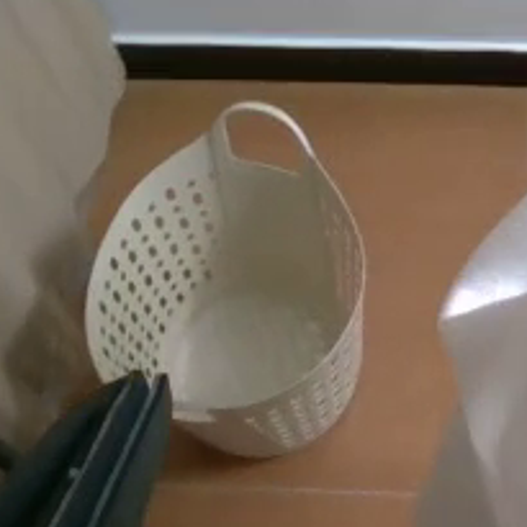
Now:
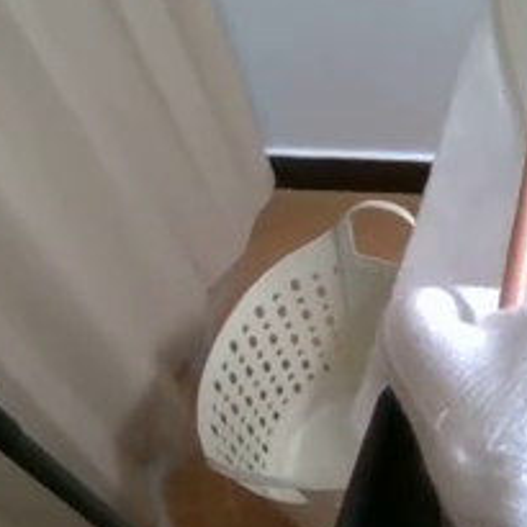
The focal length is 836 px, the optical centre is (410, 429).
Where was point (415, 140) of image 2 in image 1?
[269, 25]
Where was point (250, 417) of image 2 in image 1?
[137, 333]
